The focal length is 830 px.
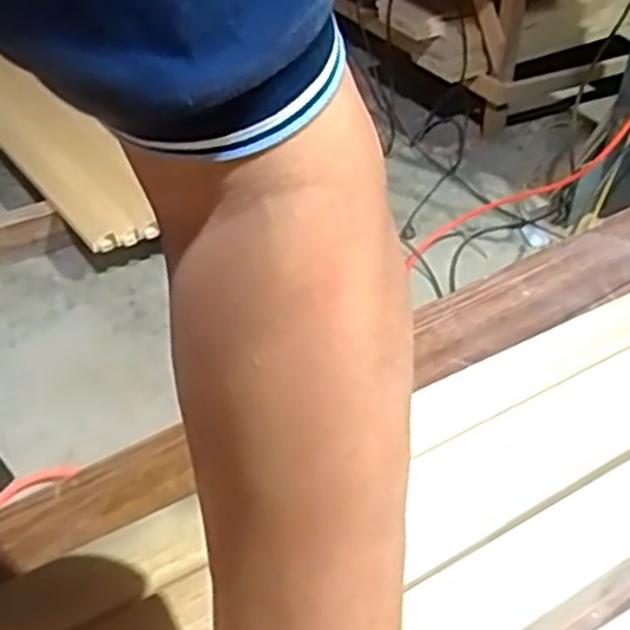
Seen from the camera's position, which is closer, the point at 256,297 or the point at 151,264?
the point at 256,297

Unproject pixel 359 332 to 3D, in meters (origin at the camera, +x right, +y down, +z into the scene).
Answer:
(0.014, 0.005, 0.272)

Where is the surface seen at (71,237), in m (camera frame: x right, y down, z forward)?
(-0.566, -0.183, 1.967)

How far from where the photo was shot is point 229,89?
0.784 feet

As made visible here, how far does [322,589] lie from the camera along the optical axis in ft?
0.91

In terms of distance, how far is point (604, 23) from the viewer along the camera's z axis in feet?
8.67

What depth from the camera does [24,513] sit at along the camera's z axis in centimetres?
48.4

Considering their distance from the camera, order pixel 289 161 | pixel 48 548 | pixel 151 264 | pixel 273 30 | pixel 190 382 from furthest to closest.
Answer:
pixel 151 264 → pixel 48 548 → pixel 190 382 → pixel 289 161 → pixel 273 30

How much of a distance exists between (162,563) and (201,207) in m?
0.21

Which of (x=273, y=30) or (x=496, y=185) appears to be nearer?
(x=273, y=30)

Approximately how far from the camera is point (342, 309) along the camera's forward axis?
269mm

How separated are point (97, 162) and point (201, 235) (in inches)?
68.55

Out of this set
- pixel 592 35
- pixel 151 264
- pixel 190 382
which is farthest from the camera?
pixel 592 35

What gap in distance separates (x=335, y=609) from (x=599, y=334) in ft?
2.06

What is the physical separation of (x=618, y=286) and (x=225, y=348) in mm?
478

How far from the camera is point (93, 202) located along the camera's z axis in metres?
1.91

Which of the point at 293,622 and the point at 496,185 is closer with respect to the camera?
the point at 293,622

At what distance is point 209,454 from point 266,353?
49mm

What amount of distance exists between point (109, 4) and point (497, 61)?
7.625 feet

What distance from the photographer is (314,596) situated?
0.910ft

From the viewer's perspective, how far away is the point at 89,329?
183.3 centimetres

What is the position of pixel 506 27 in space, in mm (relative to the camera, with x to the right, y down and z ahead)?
(553, -829, 2312)

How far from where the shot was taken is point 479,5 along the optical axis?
7.505 ft
